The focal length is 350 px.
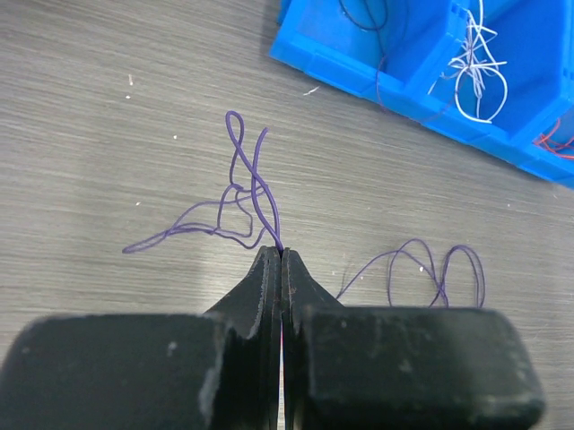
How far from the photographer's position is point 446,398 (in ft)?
0.10

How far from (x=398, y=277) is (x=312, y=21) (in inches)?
12.18

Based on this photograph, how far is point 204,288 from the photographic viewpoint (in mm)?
325

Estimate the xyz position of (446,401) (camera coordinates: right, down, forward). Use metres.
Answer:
(0.013, 0.016, 0.029)

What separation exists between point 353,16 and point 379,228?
0.853ft

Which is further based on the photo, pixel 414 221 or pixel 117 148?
pixel 414 221

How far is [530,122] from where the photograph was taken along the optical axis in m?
0.39

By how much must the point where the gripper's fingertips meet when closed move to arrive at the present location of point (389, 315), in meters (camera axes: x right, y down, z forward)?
(0.013, -0.009, -0.115)

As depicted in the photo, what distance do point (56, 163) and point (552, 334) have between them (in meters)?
0.61

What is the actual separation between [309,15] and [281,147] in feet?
0.54

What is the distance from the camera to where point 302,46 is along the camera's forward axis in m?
0.33

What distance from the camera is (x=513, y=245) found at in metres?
0.46

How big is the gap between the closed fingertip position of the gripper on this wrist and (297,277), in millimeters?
43

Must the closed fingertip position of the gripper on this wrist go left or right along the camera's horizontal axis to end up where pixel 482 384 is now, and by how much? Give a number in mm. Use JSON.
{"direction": "right", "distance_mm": 20}

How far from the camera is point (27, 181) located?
290 millimetres

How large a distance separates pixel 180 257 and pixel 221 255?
0.124 ft

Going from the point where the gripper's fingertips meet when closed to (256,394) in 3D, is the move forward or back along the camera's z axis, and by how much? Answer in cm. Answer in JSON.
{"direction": "back", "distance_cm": 8.9}

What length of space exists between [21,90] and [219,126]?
169mm

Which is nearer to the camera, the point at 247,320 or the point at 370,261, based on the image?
the point at 247,320

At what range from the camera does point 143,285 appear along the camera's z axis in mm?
308

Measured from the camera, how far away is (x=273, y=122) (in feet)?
1.22

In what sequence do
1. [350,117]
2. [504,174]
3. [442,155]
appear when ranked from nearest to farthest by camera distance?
[350,117]
[442,155]
[504,174]

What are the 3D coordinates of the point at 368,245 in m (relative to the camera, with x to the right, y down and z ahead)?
(0.088, 0.031, 0.389)

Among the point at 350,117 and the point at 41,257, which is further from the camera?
the point at 350,117

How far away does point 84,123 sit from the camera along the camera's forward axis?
0.31 meters

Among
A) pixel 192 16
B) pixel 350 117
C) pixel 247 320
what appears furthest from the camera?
pixel 350 117

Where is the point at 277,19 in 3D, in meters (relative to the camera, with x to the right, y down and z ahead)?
(-0.012, -0.222, 0.392)
